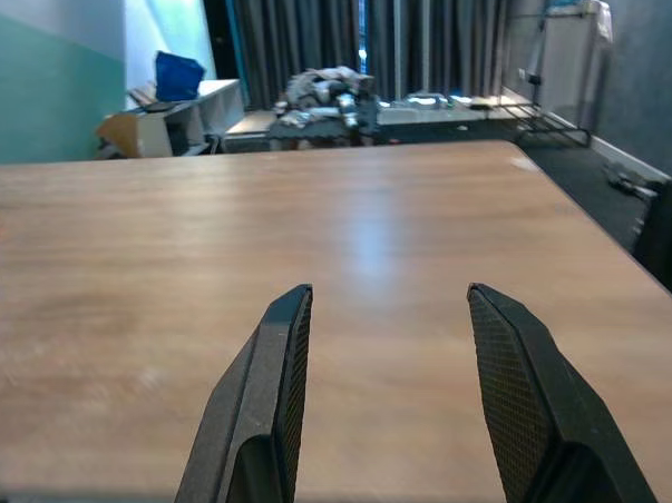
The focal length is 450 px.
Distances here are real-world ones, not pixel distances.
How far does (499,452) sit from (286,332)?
46mm

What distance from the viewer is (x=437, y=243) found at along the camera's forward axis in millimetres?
399

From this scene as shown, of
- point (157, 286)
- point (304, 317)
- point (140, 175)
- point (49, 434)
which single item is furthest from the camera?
point (140, 175)

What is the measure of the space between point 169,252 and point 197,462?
0.390 meters

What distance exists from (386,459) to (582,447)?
0.527 feet

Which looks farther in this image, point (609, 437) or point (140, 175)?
point (140, 175)

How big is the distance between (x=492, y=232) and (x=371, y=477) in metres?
0.271

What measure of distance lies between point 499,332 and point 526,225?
36.2 cm

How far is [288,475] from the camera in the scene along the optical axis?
2.80 inches

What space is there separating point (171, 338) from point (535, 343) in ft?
0.904

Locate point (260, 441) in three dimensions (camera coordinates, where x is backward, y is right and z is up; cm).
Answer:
(-6.6, -1.1, -2.7)

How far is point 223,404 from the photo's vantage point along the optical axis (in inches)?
2.83

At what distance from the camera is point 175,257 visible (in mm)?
419

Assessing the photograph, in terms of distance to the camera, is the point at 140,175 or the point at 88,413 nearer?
the point at 88,413

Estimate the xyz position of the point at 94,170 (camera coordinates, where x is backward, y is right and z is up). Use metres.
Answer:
(-0.815, -0.436, 0.146)

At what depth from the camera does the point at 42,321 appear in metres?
0.340

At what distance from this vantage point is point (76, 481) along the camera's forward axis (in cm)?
21.7

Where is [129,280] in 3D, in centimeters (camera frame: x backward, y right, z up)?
(-38.5, -17.5, -2.5)

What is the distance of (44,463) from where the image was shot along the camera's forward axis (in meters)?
0.230

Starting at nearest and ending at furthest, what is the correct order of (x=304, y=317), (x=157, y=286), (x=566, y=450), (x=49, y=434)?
(x=566, y=450), (x=304, y=317), (x=49, y=434), (x=157, y=286)

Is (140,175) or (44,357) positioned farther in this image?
(140,175)

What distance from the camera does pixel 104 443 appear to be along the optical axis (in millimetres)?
238

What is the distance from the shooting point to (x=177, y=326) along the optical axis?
32.0 centimetres
